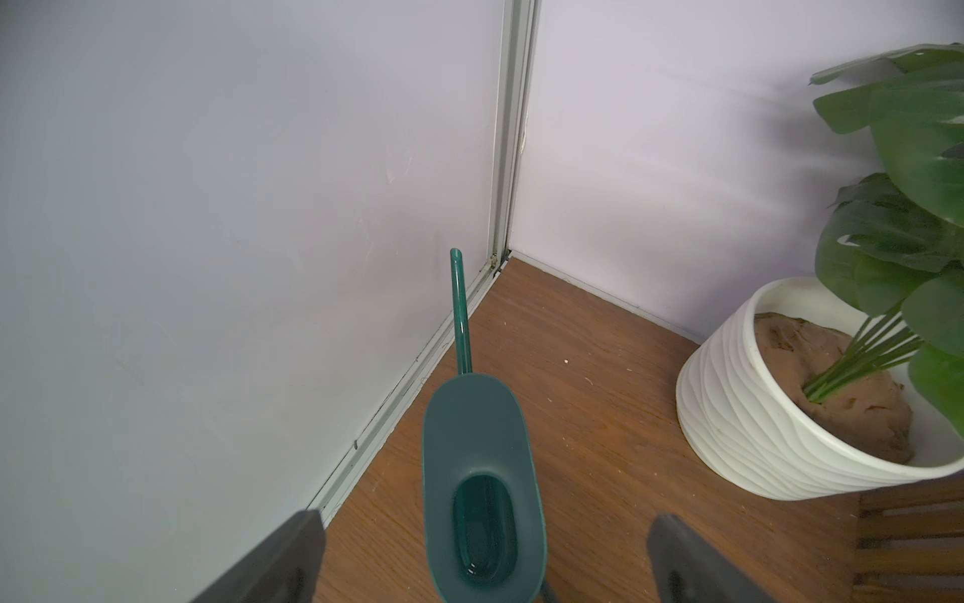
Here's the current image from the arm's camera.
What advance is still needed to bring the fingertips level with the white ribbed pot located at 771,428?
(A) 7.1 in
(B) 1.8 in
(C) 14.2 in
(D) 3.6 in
A

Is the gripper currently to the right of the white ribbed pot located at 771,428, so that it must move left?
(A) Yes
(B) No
B

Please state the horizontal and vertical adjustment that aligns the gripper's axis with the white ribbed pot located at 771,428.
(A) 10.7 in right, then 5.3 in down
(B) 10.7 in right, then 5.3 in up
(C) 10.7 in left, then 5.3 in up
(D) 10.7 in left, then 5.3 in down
A

